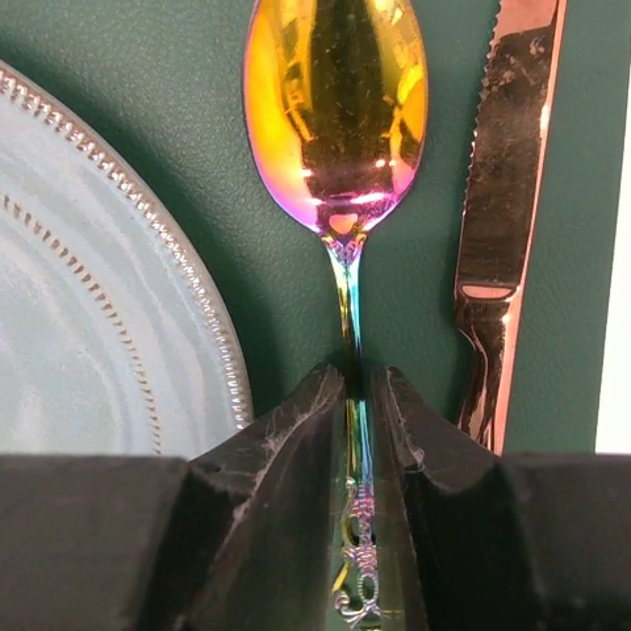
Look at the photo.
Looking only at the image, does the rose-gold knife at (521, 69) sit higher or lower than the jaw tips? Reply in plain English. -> In the image, the rose-gold knife at (521, 69) appears higher than the jaw tips.
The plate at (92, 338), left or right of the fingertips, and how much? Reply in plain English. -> Something like 2.7 in to the left.
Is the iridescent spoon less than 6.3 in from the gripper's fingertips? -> Yes
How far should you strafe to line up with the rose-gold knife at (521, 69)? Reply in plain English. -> Roughly 1.6 in to the right.
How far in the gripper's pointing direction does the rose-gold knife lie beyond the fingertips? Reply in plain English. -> About 1.9 in.
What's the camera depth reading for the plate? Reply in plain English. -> About 5.3 in.
